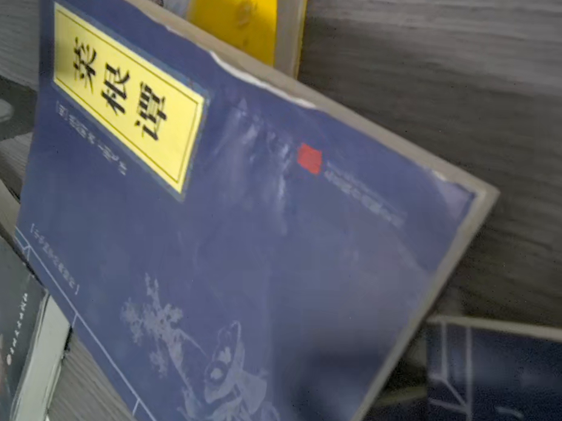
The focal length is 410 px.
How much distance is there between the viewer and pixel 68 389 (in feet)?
0.73

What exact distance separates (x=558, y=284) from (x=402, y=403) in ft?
0.16

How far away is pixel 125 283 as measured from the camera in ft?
0.51

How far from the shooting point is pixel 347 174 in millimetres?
93

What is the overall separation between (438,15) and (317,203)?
66 mm

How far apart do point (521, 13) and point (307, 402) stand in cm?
11.1

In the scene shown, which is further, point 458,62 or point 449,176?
point 458,62

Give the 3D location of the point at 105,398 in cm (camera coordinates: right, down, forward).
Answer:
(-8.5, 8.6, 20.3)

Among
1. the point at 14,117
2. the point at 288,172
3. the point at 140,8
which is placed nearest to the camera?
the point at 288,172

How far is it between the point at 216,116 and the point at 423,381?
91 mm

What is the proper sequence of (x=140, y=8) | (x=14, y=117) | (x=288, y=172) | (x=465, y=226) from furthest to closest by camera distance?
(x=14, y=117) → (x=140, y=8) → (x=288, y=172) → (x=465, y=226)

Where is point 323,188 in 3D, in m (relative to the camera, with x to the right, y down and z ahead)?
(0.010, -0.005, 0.098)

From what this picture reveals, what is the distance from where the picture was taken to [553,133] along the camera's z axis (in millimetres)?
99

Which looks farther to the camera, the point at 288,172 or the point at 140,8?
the point at 140,8

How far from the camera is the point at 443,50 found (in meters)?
0.12

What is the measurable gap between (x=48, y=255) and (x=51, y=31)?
0.09 meters

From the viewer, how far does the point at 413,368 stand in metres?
0.12

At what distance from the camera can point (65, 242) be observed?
0.18m

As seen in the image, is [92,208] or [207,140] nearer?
[207,140]

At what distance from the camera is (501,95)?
107mm

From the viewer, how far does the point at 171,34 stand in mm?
124

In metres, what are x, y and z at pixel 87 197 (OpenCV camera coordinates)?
(-0.077, -0.005, 0.167)

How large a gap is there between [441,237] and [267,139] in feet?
0.16
